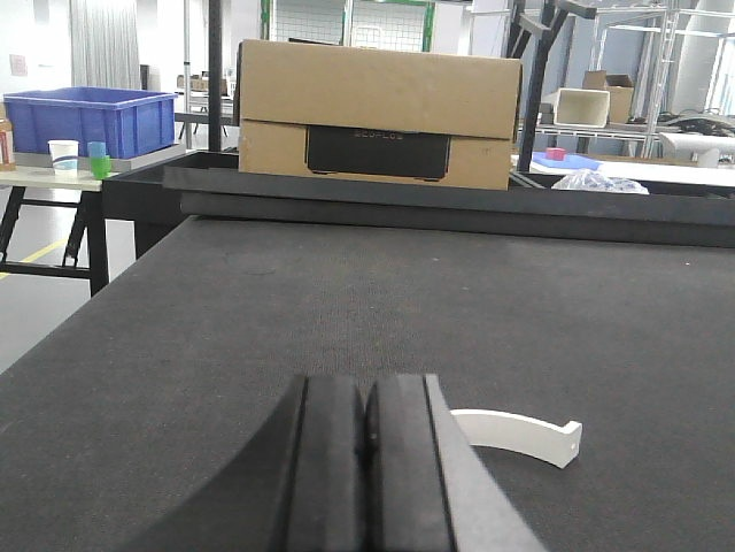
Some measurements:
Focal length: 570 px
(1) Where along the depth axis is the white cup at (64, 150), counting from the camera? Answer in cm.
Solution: roughly 136.0 cm
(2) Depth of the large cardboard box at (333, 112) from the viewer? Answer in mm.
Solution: roughly 921 mm
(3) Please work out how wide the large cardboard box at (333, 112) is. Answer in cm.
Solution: roughly 20.8 cm
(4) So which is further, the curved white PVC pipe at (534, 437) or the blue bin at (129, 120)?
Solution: the blue bin
